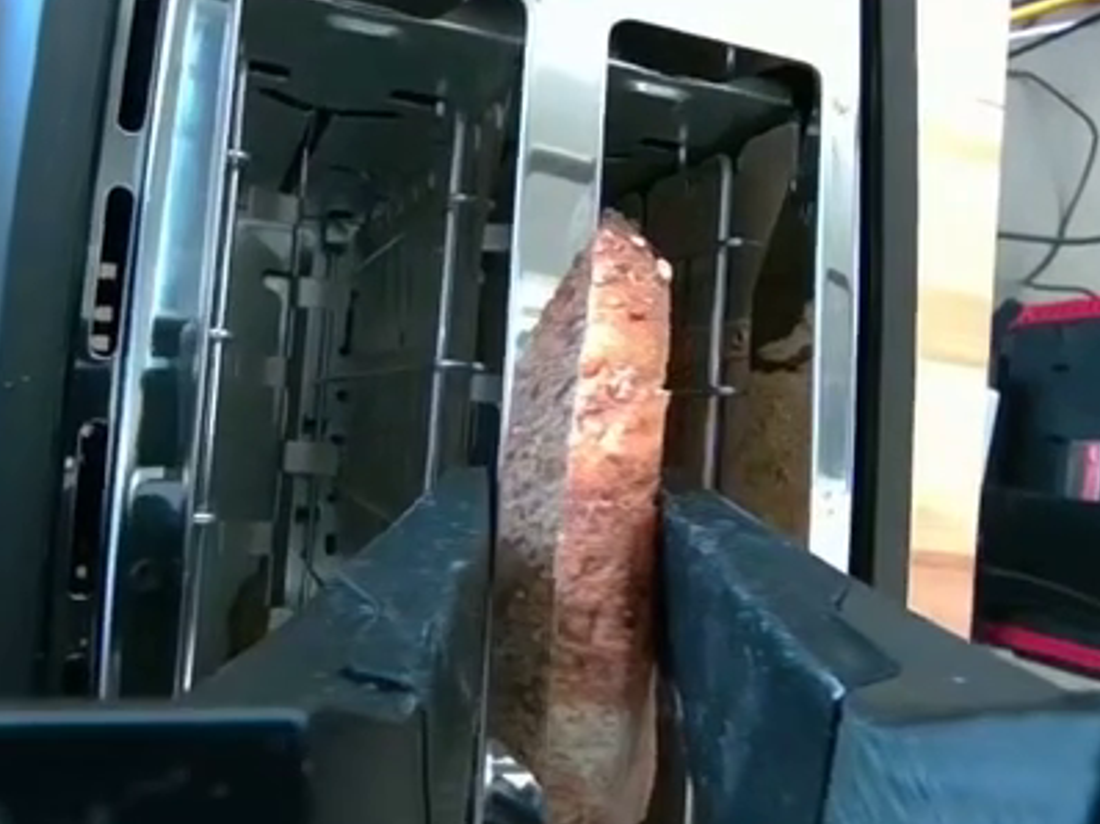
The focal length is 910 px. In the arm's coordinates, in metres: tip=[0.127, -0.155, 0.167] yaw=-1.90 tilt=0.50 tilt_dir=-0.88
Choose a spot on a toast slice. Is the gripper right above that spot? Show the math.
Toast slice: pixel (584, 507)
Going straight down, the gripper lands at: (589, 520)
Gap right in the image ~ -0.004 m
Gap up in the image ~ 0.002 m
Image right, in the arm's axes = (cos(yaw), sin(yaw)) = (cos(-1.90), sin(-1.90)) = (-0.323, -0.946)
Image up, in the arm's axes = (-sin(yaw), cos(yaw)) = (0.946, -0.323)
Move = gap right * image right + gap up * image up = -0.004 * (-0.323, -0.946) + 0.002 * (0.946, -0.323) = (0.003, 0.003) m
Goal = tip + move = (0.127, -0.155) + (0.003, 0.003) = (0.130, -0.152) m
Distance to move = sqrt(0.003**2 + 0.003**2) = 0.004 m
Lined up (within 0.02 m)? 0.004 < 0.02, so yes
